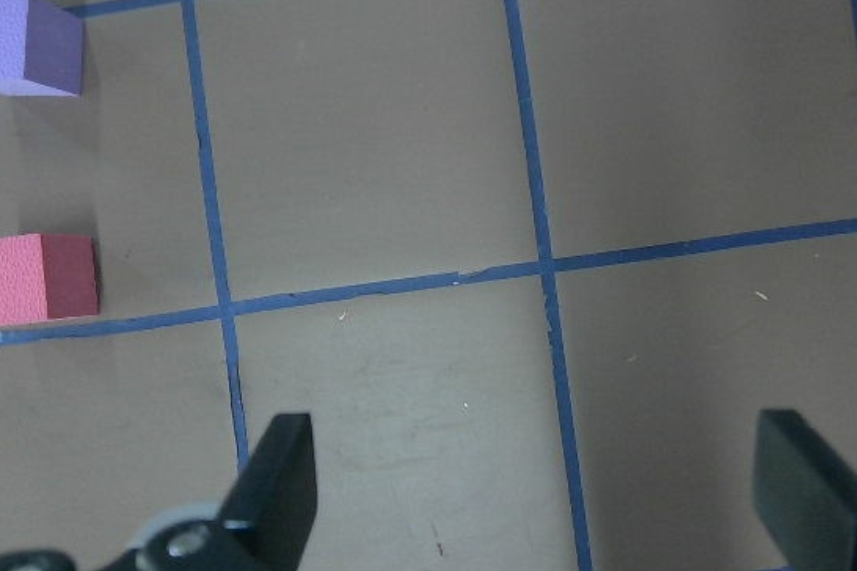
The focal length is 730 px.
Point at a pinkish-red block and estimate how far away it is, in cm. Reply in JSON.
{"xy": [29, 280], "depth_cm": 49.6}
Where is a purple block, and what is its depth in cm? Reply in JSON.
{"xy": [22, 43], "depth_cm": 49.5}
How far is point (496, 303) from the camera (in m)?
0.531
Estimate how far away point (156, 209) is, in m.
0.550
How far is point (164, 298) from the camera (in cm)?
54.8
